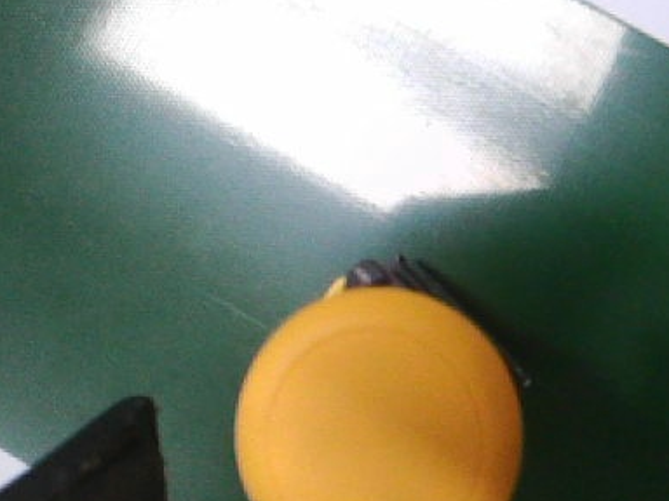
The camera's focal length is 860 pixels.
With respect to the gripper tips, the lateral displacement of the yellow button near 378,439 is 0.01 metres to the left.
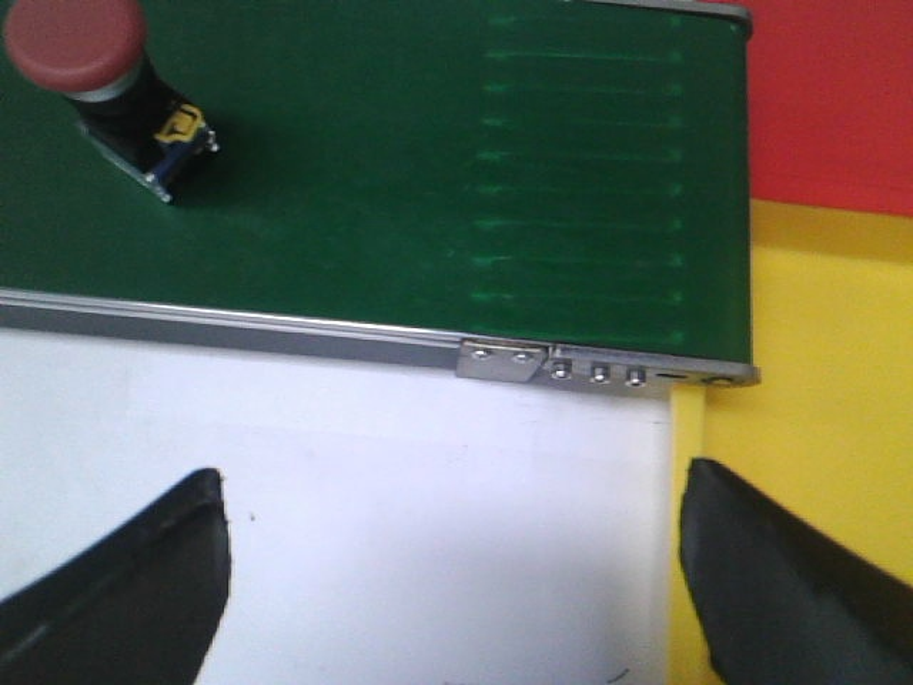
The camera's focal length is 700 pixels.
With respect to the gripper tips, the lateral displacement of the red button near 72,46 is 0.10 metres to the left.
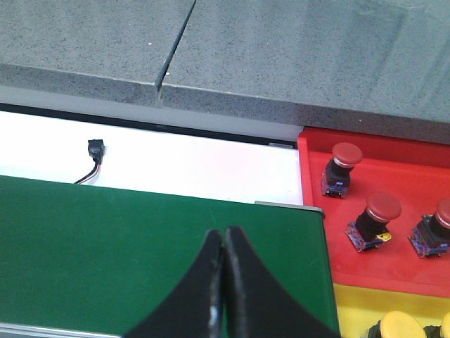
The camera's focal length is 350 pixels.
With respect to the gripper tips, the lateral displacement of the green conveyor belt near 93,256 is 0.13 metres to the left.
